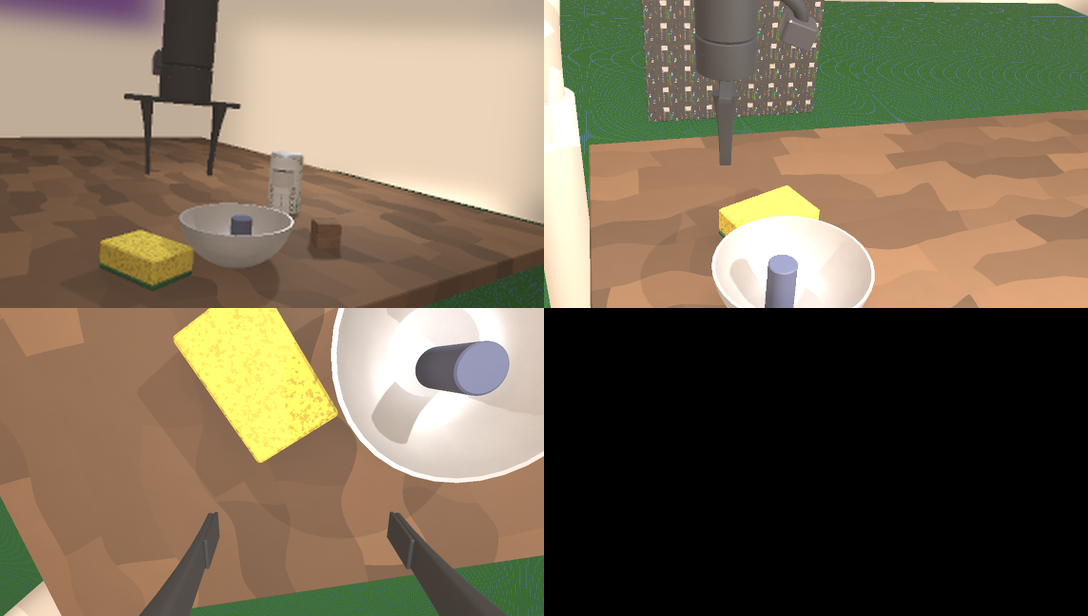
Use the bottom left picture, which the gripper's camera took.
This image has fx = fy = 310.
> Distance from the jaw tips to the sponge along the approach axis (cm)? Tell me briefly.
Approximately 10.3 cm.
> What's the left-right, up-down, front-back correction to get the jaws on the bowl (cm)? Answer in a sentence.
I'd say 10.8 cm right, 2.2 cm up and 12.4 cm forward.
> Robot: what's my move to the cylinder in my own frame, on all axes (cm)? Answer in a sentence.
Shift 9.4 cm right, 5.9 cm up and 7.1 cm forward.
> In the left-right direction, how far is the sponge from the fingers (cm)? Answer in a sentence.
It comes to 2.5 cm left.
